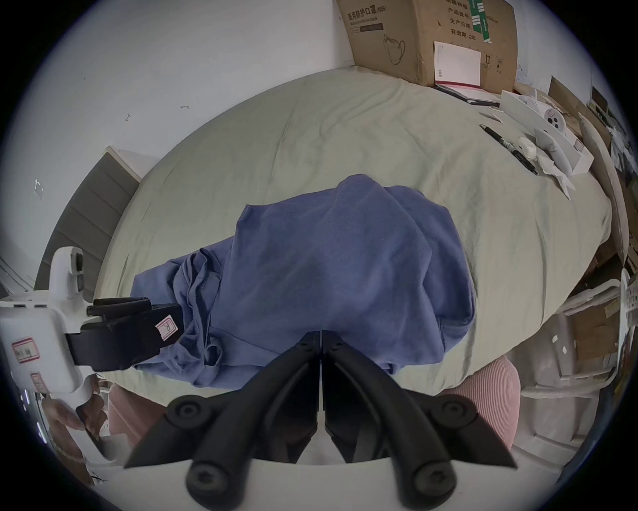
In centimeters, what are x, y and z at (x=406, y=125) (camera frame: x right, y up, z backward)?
(14.8, 22.0, -24.9)

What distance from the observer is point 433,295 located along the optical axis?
0.382 ft

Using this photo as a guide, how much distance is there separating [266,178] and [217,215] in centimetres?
9.4

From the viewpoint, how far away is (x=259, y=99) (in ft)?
1.98

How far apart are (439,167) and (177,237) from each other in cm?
42.4

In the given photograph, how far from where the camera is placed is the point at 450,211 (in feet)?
0.54

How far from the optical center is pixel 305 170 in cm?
24.8

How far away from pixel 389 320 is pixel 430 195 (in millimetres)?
146

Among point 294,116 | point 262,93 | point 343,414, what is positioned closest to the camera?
point 343,414

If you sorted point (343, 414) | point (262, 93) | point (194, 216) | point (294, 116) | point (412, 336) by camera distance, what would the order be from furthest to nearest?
1. point (262, 93)
2. point (294, 116)
3. point (194, 216)
4. point (412, 336)
5. point (343, 414)

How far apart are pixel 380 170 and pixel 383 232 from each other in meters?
0.12

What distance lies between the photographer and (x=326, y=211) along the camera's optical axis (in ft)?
0.58

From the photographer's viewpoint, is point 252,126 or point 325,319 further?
point 252,126

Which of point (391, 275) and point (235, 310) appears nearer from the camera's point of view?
point (391, 275)

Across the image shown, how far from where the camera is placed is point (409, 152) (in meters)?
0.22

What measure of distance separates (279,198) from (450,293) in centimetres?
21.5

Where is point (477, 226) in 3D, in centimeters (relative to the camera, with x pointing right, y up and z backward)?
(16.2, 3.0, -14.7)

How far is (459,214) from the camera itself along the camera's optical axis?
15.8 centimetres

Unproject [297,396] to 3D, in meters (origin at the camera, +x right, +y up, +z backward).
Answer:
(-0.009, -0.058, -0.064)

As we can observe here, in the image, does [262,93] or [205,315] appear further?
[262,93]

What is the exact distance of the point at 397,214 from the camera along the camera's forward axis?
132 mm

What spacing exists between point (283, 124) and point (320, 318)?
0.42 metres

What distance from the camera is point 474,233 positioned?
0.15 metres
